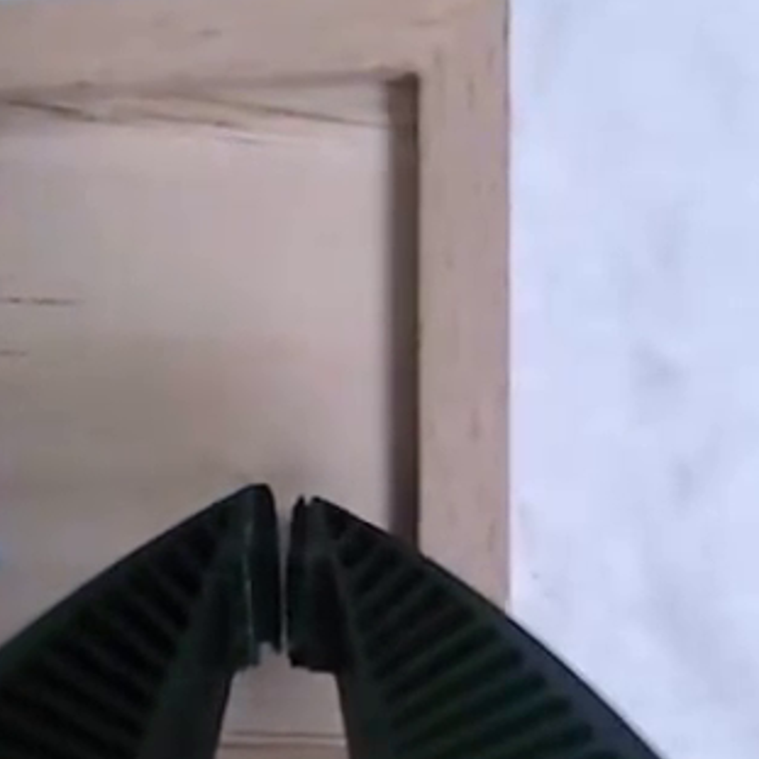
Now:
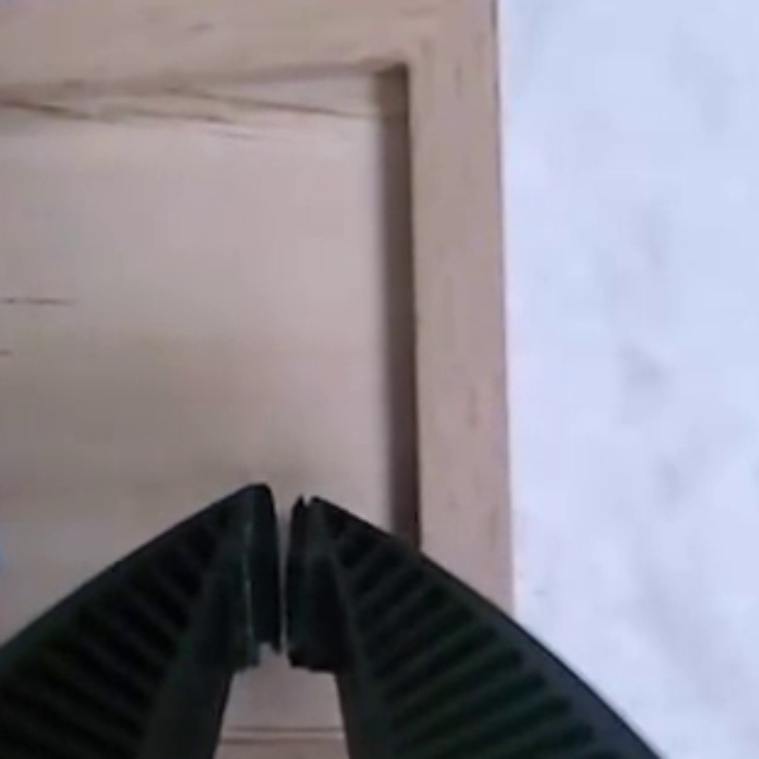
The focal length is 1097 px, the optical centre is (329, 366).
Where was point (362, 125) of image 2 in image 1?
[371, 133]
